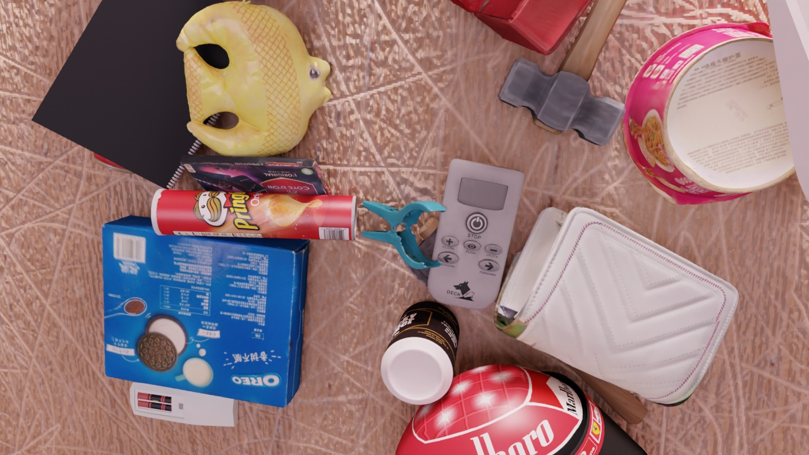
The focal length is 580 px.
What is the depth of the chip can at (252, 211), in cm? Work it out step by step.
Opposite edges: (150, 211), (356, 218)
True size across the line of sight ~ 22.7 cm
Apparent size = sqrt((356 - 150)**2 + (218 - 211)**2) = 206 px
Distance from the camera = focal length * true size / apparent size = 580 * 22.7 / 206 = 63.9 cm
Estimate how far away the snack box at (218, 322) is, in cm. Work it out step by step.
Opposite edges: (104, 308), (304, 308)
True size across the line of sight ~ 24.1 cm
Apparent size = 304 - 104 = 200 px
Distance from the camera = focal length * true size / apparent size = 580 * 24.1 / 200 = 69.9 cm
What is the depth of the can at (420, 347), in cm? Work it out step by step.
Opposite edges: (420, 301), (420, 405)
True size across the line of sight ~ 11.1 cm
Apparent size = 405 - 301 = 104 px
Distance from the camera = focal length * true size / apparent size = 580 * 11.1 / 104 = 61.9 cm
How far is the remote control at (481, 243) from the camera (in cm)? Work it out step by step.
Opposite edges: (489, 165), (461, 307)
True size across the line of sight ~ 14.7 cm
Apparent size = sqrt((489 - 461)**2 + (307 - 165)**2) = 145 px
Distance from the camera = focal length * true size / apparent size = 580 * 14.7 / 145 = 58.8 cm
